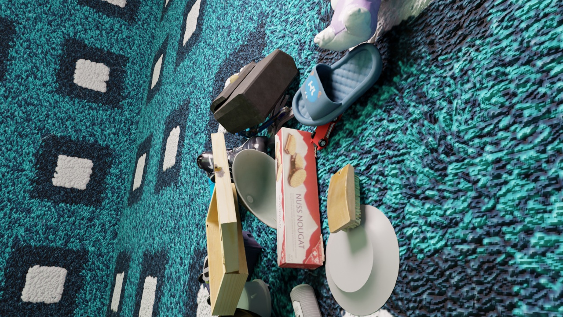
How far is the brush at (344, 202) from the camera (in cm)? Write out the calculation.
Edges: (343, 166), (346, 230)
Actual span across the line of sight ≈ 10.4 cm
Span in pixels = √((346 - 343)² + (230 - 166)²) = 64 px
Focal length ≈ 400 px
Distance from the camera = focal length · actual span / span in pixels = 400 · 10.4 / 64 = 65.0 cm
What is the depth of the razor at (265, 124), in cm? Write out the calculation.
Edges: (241, 136), (289, 109)
Actual span across the line of sight ≈ 12.5 cm
Span in pixels = √((289 - 241)² + (136 - 109)²) = 55 px
Distance from the camera = focal length · actual span / span in pixels = 400 · 12.5 / 55 = 90.9 cm
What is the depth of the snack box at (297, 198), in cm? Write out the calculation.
Edges: (296, 129), (299, 267)
Actual span across the line of sight ≈ 26.5 cm
Span in pixels = √((299 - 296)² + (267 - 129)²) = 138 px
Distance from the camera = focal length · actual span / span in pixels = 400 · 26.5 / 138 = 76.8 cm
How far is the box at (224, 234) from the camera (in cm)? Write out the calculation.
Edges: (219, 132), (230, 315)
Actual span across the line of sight ≈ 35.3 cm
Span in pixels = √((230 - 219)² + (315 - 132)²) = 183 px
Distance from the camera = focal length · actual span / span in pixels = 400 · 35.3 / 183 = 77.2 cm
